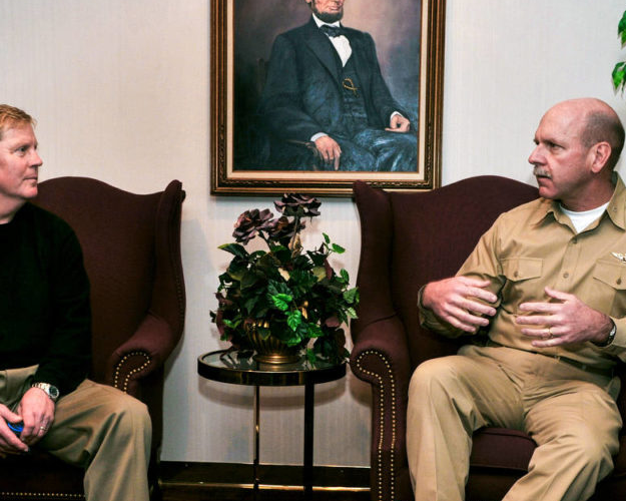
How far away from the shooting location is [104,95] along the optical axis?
11.3 feet

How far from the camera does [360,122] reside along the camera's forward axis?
3373 mm

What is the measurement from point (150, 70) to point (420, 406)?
5.90 feet

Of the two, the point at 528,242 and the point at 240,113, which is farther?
the point at 240,113

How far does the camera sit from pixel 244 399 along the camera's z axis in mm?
3494

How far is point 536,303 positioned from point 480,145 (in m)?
1.15

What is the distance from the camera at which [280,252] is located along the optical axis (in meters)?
2.66

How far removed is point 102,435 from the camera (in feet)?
7.54

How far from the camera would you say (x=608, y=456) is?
7.42 feet

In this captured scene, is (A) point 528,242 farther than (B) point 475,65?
No

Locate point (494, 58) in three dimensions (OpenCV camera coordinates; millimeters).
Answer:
(666, -705, 3370)

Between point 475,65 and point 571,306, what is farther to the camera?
point 475,65

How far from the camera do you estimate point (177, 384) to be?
348 centimetres

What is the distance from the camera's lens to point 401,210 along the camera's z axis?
10.2 feet

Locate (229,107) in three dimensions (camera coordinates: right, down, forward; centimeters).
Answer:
(-32, -54, 339)

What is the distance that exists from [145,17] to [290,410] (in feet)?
5.31

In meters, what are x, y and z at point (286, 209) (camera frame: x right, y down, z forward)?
(-0.08, -0.12, 2.76)

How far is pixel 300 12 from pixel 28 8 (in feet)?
3.45

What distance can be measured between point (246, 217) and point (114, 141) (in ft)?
3.21

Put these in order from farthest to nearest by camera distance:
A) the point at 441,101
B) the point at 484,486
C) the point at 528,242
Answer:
the point at 441,101 → the point at 528,242 → the point at 484,486

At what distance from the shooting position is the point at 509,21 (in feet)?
11.0

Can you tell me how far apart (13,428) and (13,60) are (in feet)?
5.65

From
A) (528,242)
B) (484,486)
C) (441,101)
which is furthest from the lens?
(441,101)
